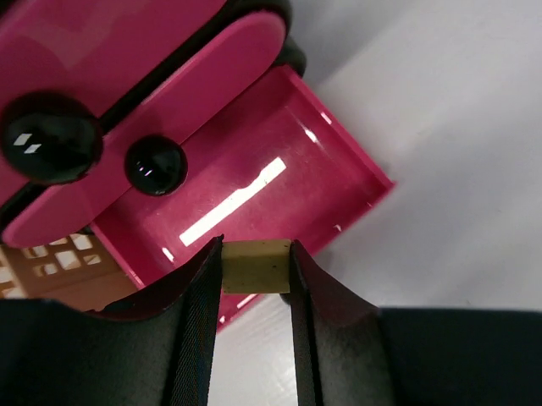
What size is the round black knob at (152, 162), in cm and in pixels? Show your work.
Actual size ≈ 2.8 cm
Edge pixels: (134, 144), (177, 187)
Size in the image = sqrt((177 - 134)^2 + (187 - 144)^2) = 61 px
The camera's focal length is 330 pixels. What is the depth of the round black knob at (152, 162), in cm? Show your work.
Distance = focal length * actual size / size in the image = 330 * 2.8 / 61 = 15.1 cm
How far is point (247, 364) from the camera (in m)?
0.25
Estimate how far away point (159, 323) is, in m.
0.07
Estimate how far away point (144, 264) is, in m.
0.24
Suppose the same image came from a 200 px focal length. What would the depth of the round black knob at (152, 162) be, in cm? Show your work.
Distance = focal length * actual size / size in the image = 200 * 2.8 / 61 = 9.2 cm
